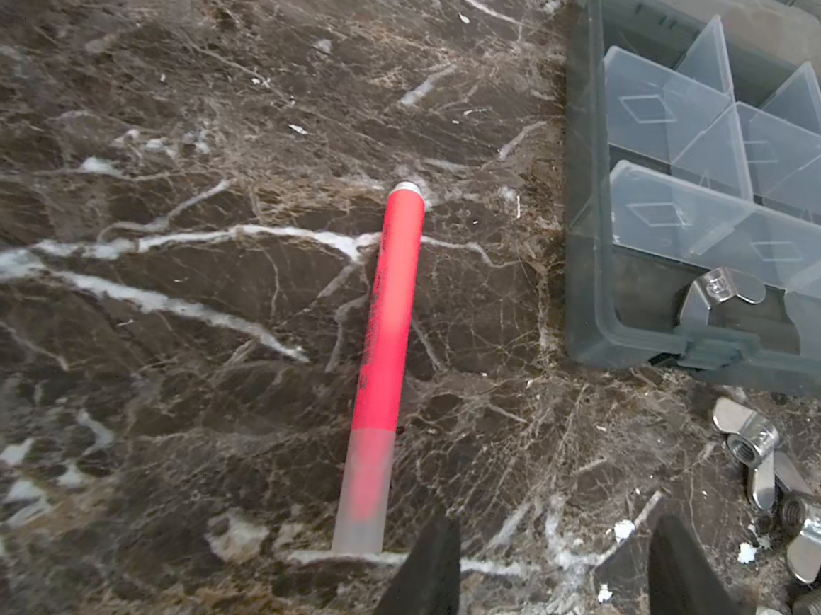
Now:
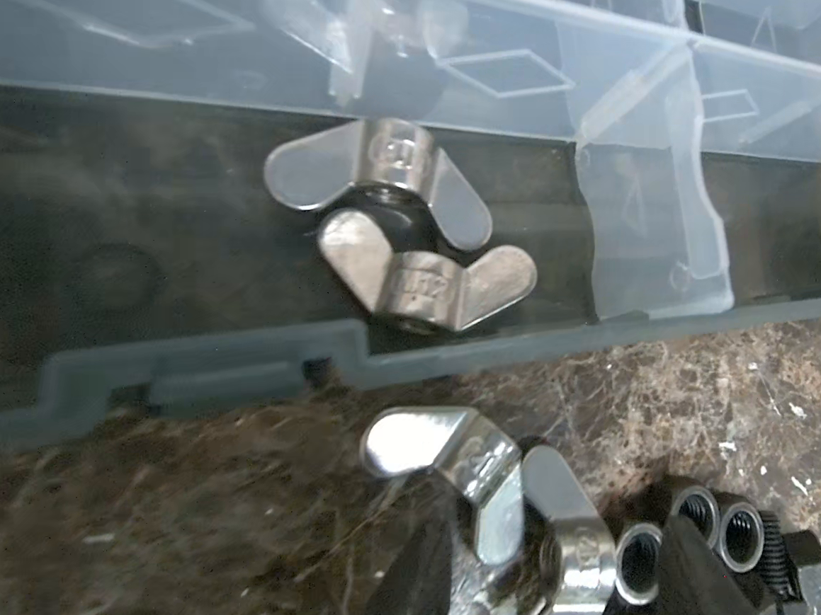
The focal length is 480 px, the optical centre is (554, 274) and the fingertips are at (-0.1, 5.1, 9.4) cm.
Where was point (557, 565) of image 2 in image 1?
[799, 514]
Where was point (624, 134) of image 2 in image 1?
[813, 289]
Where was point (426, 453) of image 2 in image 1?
[737, 424]
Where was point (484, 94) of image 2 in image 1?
[758, 259]
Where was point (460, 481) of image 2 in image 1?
[753, 445]
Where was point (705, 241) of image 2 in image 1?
out of view
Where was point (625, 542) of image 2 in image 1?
out of view
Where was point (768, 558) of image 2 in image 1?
out of view
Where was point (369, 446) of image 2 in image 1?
[716, 412]
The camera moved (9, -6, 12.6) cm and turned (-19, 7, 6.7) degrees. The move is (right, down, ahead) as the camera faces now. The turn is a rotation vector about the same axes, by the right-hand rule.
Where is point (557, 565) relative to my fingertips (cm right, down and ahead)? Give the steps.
Match in image 1: (799, 514)
Lens distortion: small
Corrected for the turn = (799, 514) rotated by (19, -7, -6.7) degrees = (725, 309)
Shift in y = 309 - 565 = -256 px
Pixels from centre = 309 - 274 = 35 px
Depth = (focal length * move down - pixels from centre * move ahead) / shift = (480 * (-6) - 35 * 12.6) / (-256) = (-2880 - 441) / (-256) = -3321 / (-256) = 13.0 cm
Right of the camera ≈ 0.1 cm
Down from the camera ≈ 7.4 cm
Offset = (right, down, depth) - fingertips = (0.1, 7.4, 13.0) - (-0.1, 5.1, 9.4) = (0.2, 2.3, 3.6) cm
Between the fingers? no
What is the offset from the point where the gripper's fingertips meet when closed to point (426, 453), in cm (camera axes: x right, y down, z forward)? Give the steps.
Match in image 1: (737, 424)
Lens distortion: small
Corrected for the turn = (737, 424) rotated by (19, -7, -6.7) degrees = (673, 241)
Shift in x = 673 - 426 = 247 px
Pixels from centre = 673 - 554 = 119 px
Depth = (focal length * move right - pixels from centre * move ahead) / shift = (480 * 9 - 119 * 12.6) / 247 = (4320 - 1499.4) / 247 = 2820.6 / 247 = 11.4 cm
Right of the camera ≈ -3.0 cm
Down from the camera ≈ 4.0 cm
Offset = (right, down, depth) - fingertips = (-3.0, 4.0, 11.4) - (-0.1, 5.1, 9.4) = (-2.9, -1.1, 2.0) cm
Between the fingers? no
